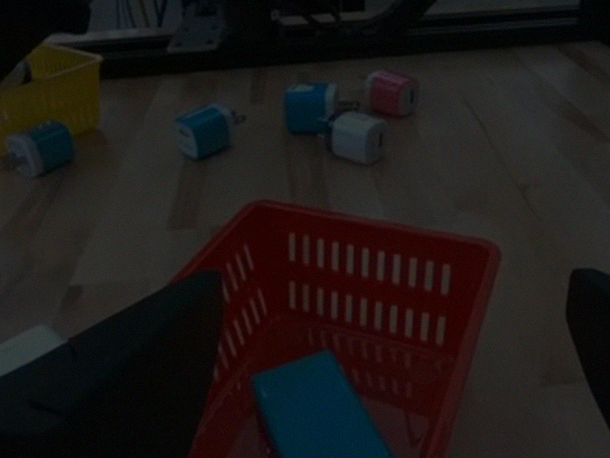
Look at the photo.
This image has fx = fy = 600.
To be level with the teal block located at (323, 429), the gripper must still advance 3 inches.
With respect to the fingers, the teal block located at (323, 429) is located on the left.
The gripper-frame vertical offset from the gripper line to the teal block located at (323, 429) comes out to 4 inches down.
